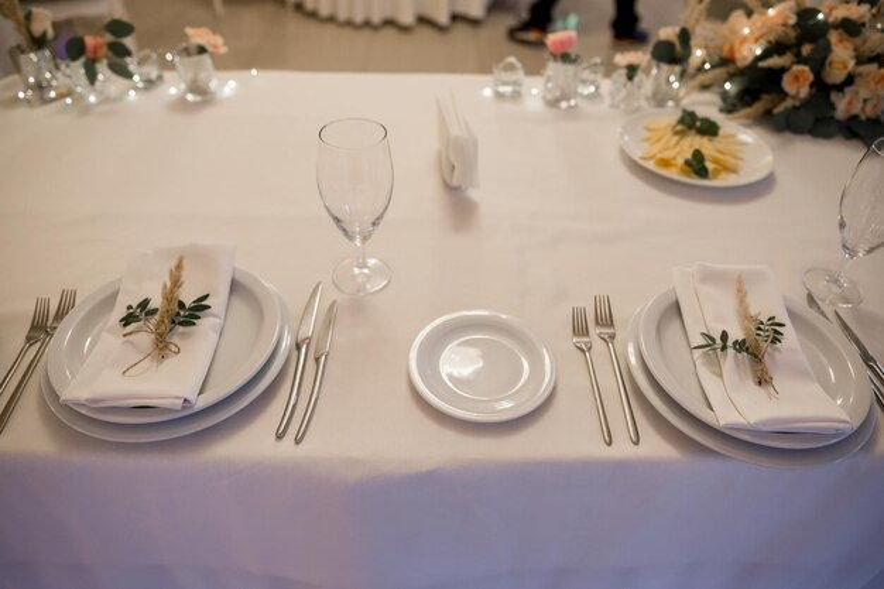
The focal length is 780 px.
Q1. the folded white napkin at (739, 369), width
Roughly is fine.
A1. about 109 millimeters

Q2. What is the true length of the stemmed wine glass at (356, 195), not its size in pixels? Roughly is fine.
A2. about 202 millimeters

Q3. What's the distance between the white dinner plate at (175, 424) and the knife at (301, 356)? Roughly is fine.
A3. about 146 millimeters

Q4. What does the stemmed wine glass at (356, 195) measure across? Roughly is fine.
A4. about 82 millimeters

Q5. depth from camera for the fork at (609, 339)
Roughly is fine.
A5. about 876 millimeters

